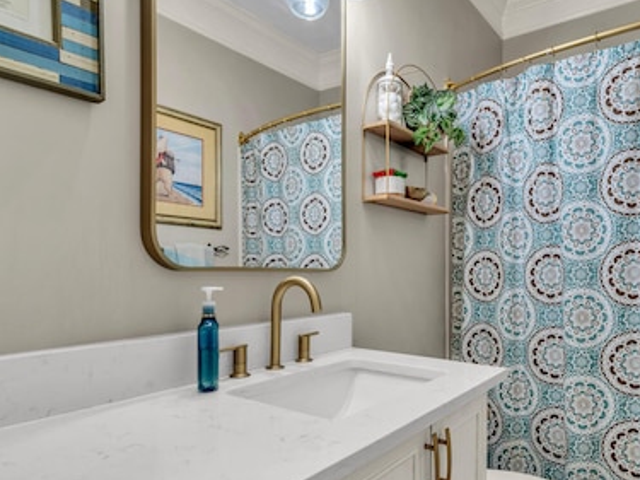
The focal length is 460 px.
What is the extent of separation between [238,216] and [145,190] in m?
0.22

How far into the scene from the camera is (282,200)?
1.30 m

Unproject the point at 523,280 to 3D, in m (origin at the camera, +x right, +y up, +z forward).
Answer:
(0.80, -0.16, 1.70)

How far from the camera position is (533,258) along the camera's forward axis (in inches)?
66.1

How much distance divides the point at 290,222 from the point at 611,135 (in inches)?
45.2

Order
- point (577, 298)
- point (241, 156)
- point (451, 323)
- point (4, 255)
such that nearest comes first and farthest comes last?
point (4, 255) → point (241, 156) → point (577, 298) → point (451, 323)

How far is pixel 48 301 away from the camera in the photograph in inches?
36.0

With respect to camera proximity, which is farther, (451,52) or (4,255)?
(451,52)

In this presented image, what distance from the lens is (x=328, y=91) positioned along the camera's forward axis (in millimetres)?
1454

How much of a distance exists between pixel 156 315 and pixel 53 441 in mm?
323

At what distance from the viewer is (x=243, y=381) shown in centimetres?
105

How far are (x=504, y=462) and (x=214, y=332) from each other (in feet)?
4.56

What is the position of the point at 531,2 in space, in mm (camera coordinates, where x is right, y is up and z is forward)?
(1118, 1240, 2334)

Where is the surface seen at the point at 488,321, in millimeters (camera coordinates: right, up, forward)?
(704, -340, 1802)

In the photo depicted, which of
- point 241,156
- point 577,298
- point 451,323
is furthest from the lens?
point 451,323

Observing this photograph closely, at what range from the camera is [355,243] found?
1.54 metres

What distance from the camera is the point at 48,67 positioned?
0.93 m

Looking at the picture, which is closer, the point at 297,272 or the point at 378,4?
the point at 297,272

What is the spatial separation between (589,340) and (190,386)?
131 centimetres

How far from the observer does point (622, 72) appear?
4.84 feet

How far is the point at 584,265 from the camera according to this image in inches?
59.6

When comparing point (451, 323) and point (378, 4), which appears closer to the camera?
point (378, 4)

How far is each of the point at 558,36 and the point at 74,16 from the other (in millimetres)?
2220
